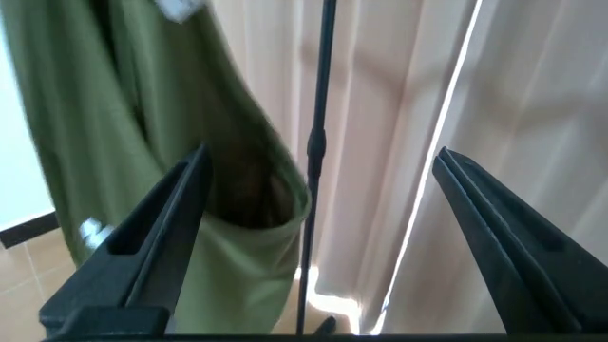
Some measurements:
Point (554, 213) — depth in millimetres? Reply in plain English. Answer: Point (554, 213) lies at roughly 532 mm from the camera.
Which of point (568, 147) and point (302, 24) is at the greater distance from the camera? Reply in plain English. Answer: Checking point (568, 147) against point (302, 24), the farther from the camera turns out to be point (302, 24).
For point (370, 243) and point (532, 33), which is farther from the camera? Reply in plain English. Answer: Ranking point (370, 243) and point (532, 33) by depth, the farther comes out as point (370, 243).
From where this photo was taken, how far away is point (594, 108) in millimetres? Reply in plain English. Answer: Point (594, 108) appears at a camera distance of 439 mm.
